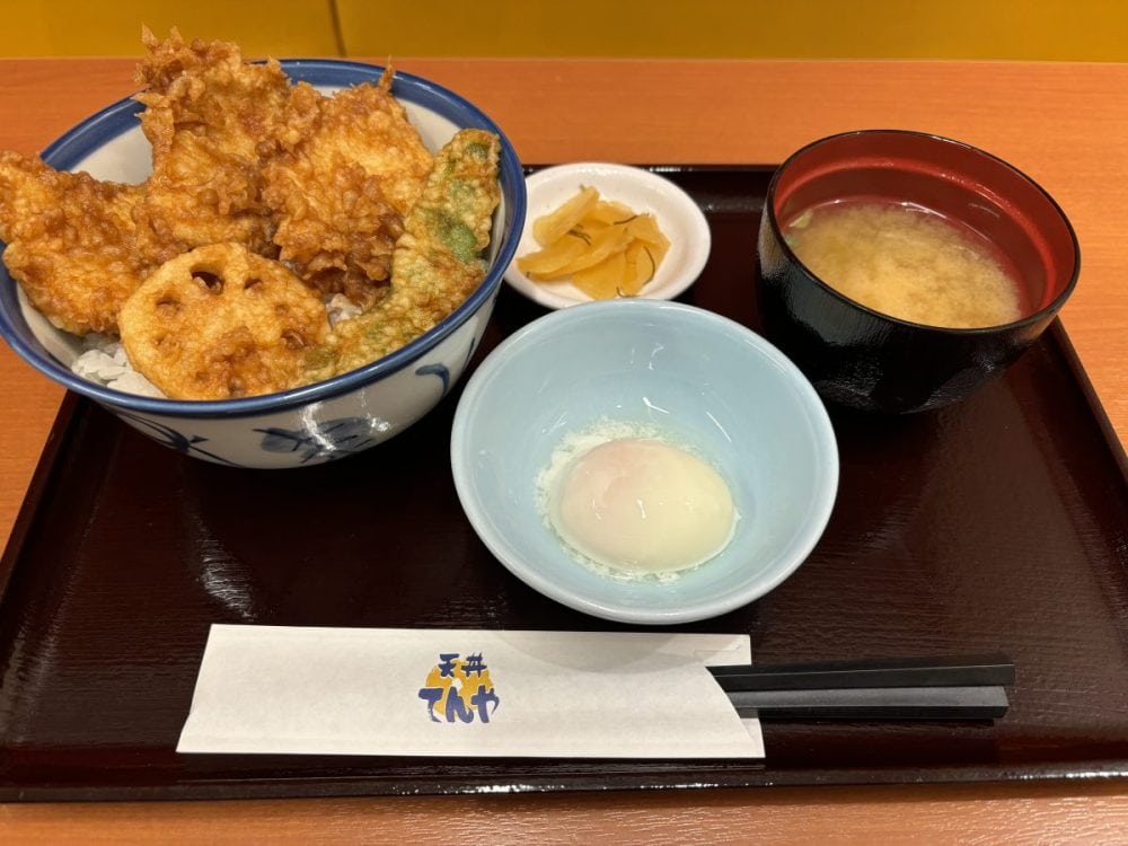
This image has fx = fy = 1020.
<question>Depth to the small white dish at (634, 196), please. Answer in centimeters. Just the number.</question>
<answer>42.0</answer>
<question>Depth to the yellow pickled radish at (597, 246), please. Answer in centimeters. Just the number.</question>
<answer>39.2</answer>
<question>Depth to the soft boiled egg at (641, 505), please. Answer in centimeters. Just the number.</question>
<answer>29.9</answer>
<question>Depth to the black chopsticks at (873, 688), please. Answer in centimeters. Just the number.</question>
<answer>27.6</answer>
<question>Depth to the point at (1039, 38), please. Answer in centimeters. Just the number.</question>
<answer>57.3</answer>
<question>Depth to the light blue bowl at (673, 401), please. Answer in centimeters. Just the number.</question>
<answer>33.9</answer>
